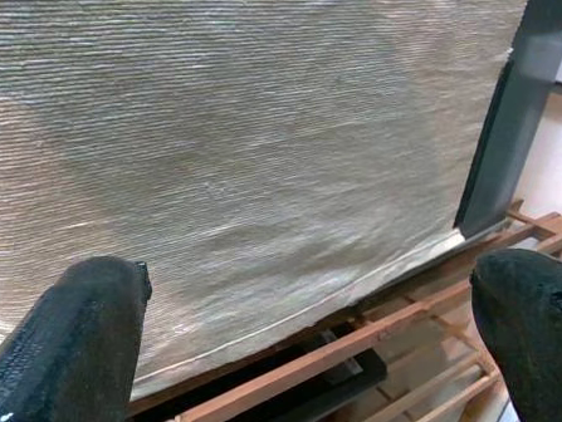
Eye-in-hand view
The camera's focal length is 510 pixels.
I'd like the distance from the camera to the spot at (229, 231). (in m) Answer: 0.242 metres.
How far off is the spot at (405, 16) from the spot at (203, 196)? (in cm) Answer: 13.6 centimetres.
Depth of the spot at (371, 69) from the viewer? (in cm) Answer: 25.5 centimetres.
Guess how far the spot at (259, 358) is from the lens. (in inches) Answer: 11.8 inches.
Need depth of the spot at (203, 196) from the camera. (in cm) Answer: 22.4 centimetres.
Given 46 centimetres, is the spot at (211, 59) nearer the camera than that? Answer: Yes.
